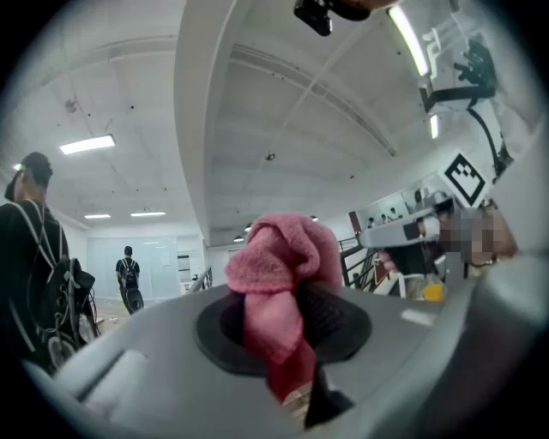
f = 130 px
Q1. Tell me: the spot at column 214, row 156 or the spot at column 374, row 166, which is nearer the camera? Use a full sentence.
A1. Of the spot at column 214, row 156 and the spot at column 374, row 166, the lower depth value goes to the spot at column 214, row 156.

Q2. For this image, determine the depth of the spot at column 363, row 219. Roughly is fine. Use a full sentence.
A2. From the lens, the spot at column 363, row 219 is about 6.3 m away.

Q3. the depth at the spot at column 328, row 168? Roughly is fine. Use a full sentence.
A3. The camera is separated from the spot at column 328, row 168 by 4.3 m.

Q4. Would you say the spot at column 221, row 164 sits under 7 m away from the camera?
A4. Yep

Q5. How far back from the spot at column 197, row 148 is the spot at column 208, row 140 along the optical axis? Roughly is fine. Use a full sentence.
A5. In this image, the spot at column 208, row 140 is behind the spot at column 197, row 148 by roughly 1.4 m.

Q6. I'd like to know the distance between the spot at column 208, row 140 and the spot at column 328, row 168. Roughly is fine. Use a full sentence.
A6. A string stretched from the spot at column 208, row 140 to the spot at column 328, row 168 would measure 3.9 m.

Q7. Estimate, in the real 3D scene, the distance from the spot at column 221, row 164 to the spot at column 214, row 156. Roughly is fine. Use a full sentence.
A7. In the real scene, the spot at column 221, row 164 and the spot at column 214, row 156 are separated by 0.3 m, point to point.

